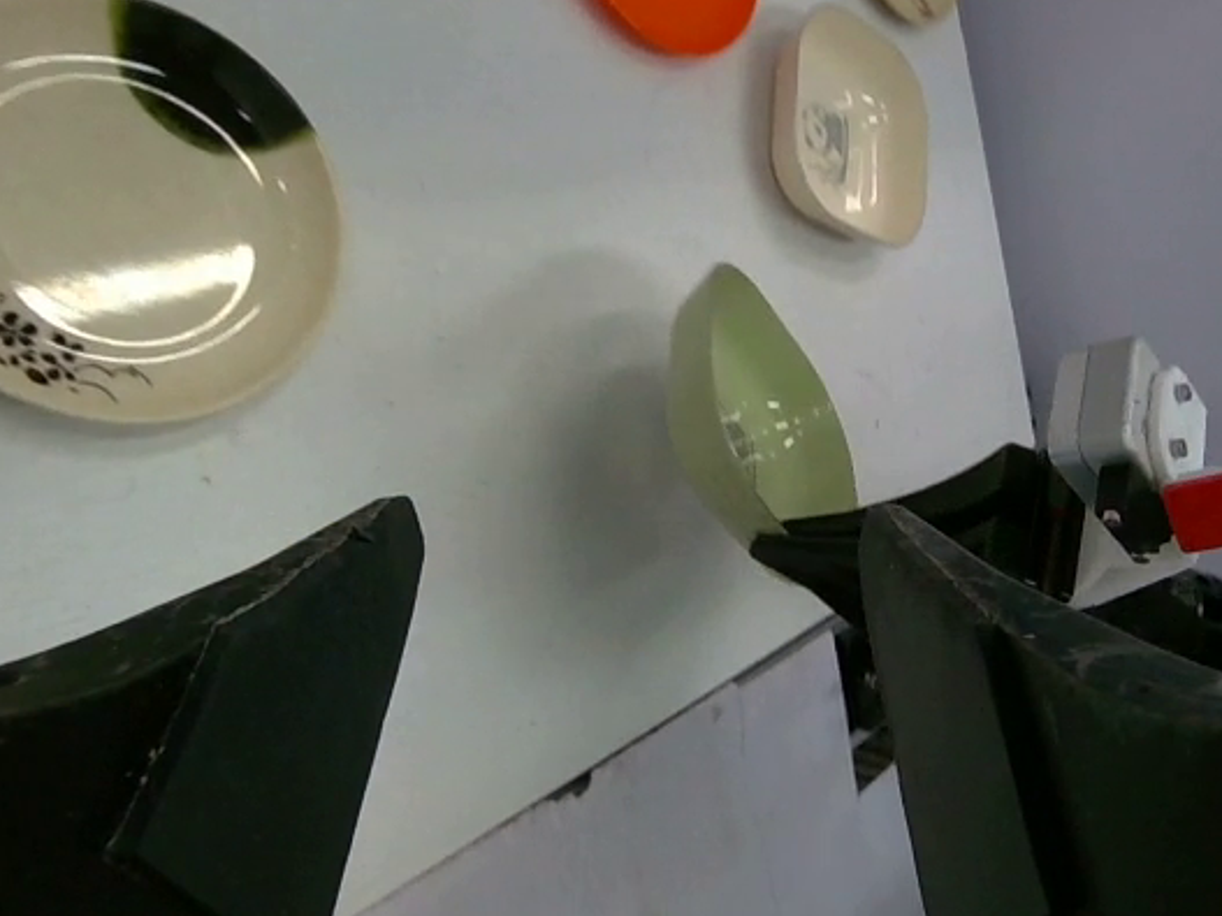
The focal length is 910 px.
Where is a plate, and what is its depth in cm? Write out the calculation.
Pixel: (142, 223)
Endpoints: (119, 420), (166, 10)
Size in pixels = √((166 − 119)² + (420 − 10)²) = 413 px
Real size ≈ 15.1 cm
Depth = focal length × real size ÷ size in pixels = 910 × 15.1 ÷ 413 = 33.3 cm
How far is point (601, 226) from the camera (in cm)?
47.9
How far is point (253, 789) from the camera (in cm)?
9.3
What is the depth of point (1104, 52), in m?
0.735
